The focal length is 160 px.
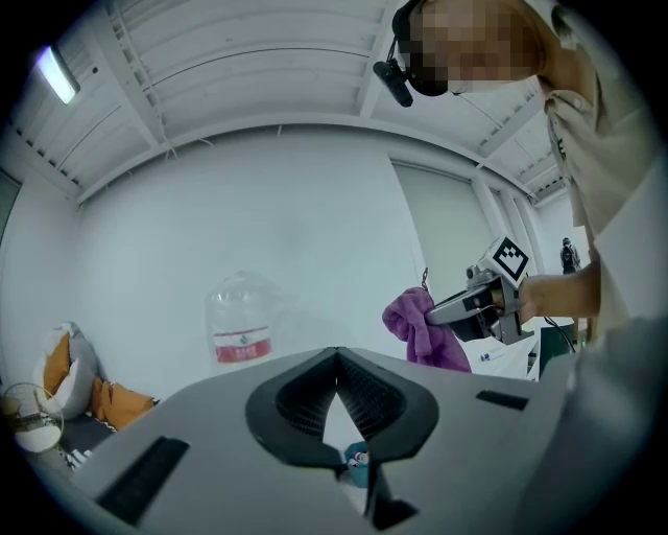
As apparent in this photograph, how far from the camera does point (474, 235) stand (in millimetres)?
1550

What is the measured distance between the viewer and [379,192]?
3.832 ft

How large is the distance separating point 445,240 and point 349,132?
4.931 ft

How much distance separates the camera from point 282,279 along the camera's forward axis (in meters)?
0.889

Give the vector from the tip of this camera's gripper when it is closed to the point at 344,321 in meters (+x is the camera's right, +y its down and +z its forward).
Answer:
(0.052, 0.260, 0.778)

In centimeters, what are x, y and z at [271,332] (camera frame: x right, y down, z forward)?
(-26.2, 27.4, 60.7)

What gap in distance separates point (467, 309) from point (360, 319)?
75.6cm

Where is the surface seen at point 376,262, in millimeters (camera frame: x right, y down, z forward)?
(272, -30, 1009)

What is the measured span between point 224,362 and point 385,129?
215.9cm

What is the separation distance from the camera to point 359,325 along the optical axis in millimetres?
895

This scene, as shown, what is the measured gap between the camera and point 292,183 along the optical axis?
1.060 metres

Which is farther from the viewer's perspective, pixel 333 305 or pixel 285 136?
pixel 285 136

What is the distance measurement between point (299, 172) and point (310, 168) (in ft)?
0.335

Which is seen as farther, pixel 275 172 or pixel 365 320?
pixel 275 172

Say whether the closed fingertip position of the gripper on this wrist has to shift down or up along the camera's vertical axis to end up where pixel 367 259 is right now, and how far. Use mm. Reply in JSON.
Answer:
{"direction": "up", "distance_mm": 104}

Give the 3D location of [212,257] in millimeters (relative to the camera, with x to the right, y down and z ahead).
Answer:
(-769, -62, 848)

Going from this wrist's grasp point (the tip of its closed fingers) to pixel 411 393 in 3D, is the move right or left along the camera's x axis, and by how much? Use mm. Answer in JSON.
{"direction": "right", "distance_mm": 24}

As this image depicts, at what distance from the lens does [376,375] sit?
69 millimetres

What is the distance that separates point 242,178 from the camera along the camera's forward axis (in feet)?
3.333

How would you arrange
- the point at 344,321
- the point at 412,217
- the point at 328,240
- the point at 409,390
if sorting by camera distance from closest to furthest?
the point at 409,390, the point at 344,321, the point at 328,240, the point at 412,217

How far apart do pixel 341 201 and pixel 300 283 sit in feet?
2.139

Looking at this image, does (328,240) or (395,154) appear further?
(395,154)

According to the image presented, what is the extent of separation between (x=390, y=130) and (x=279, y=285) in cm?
185.0

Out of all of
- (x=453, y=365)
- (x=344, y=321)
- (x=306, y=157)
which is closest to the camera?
(x=453, y=365)

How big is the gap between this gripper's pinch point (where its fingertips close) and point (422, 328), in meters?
0.165

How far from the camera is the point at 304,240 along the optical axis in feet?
3.167

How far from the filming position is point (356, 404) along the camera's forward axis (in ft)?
0.260
